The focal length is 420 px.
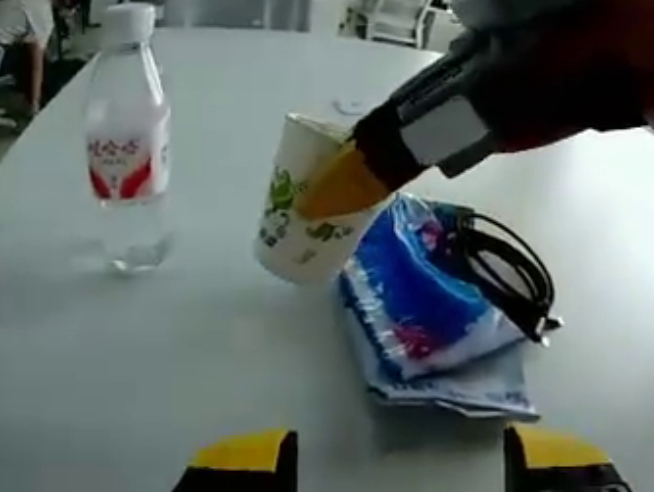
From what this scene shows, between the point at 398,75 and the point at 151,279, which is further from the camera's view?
the point at 398,75

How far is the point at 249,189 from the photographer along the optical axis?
37.4 centimetres

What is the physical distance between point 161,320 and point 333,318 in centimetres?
11.2

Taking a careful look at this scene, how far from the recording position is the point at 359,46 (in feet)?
3.225

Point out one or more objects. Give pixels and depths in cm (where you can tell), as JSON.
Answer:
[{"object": "white paper cup", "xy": [284, 198], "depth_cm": 21.0}, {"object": "black cable", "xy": [500, 265]}, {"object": "water bottle", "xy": [130, 153]}, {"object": "round white table", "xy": [79, 393], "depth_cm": 19.4}, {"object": "blue packet", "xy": [414, 296], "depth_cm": 25.3}]

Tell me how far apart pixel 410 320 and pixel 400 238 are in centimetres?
6.1

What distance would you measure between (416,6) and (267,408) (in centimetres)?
355.3

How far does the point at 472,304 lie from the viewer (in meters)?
0.229

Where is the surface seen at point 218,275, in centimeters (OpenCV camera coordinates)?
(-7.7, 2.0, 28.4)

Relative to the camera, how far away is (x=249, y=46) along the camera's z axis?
2.710 feet

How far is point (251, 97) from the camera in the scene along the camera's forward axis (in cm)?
56.5

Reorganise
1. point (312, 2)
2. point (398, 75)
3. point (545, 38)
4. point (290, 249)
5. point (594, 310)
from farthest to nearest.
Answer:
point (312, 2)
point (398, 75)
point (594, 310)
point (290, 249)
point (545, 38)

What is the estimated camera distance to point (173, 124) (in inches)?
18.24

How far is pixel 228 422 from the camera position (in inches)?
7.89

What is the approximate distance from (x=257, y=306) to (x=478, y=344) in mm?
141

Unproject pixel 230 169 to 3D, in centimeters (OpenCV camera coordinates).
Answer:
(-9.7, -7.4, 39.8)

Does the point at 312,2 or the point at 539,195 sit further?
the point at 312,2

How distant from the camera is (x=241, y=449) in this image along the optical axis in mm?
95
